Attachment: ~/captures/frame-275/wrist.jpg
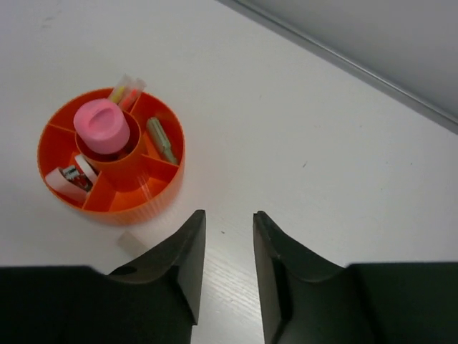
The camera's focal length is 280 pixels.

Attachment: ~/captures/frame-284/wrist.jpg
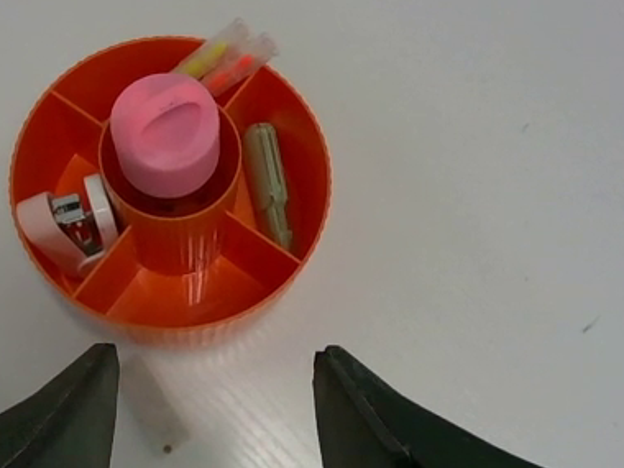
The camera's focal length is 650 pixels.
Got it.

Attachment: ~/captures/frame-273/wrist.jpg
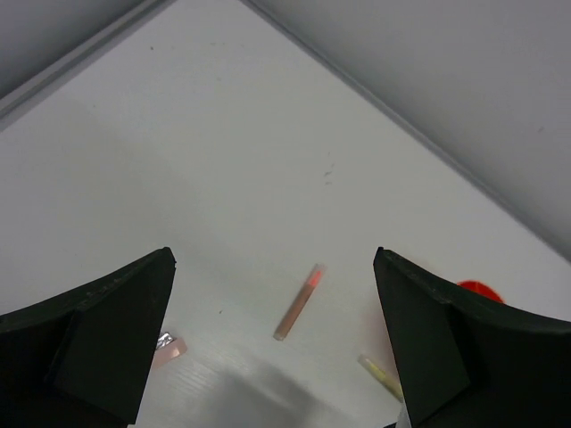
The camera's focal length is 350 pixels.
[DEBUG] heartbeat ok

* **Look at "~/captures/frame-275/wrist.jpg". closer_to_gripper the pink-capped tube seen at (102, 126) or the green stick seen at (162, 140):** The pink-capped tube.
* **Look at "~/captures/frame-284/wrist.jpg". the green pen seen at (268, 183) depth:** 34.5 cm.
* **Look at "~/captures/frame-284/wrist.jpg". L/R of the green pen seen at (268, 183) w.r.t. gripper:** Right.
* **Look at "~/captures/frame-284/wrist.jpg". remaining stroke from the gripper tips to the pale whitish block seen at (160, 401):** 9.8 cm.
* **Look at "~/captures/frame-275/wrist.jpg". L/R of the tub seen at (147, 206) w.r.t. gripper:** Left.
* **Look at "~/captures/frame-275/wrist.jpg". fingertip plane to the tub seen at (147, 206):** 8.4 cm.
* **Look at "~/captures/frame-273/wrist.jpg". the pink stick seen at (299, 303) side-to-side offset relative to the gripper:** 2.1 cm to the right.
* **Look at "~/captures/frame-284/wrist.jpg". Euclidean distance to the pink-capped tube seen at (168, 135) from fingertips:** 11.8 cm.
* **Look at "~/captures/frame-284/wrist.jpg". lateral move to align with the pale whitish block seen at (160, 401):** 3.4 cm to the left.
